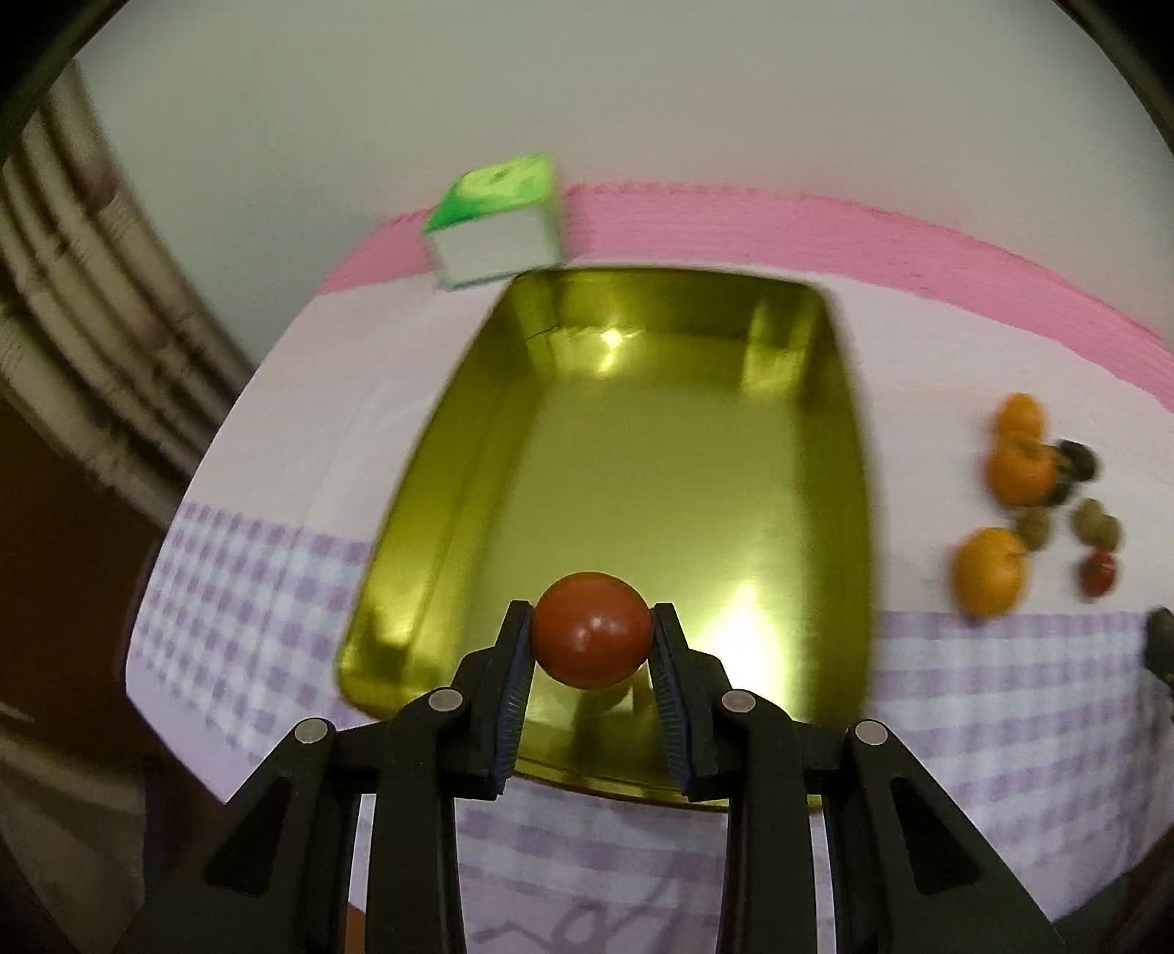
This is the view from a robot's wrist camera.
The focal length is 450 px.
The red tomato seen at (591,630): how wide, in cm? 3.0 cm
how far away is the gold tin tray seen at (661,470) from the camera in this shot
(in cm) 21.2 cm
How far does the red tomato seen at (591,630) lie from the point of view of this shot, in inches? 4.0 in
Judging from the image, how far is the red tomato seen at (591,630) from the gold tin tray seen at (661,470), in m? 0.124 m
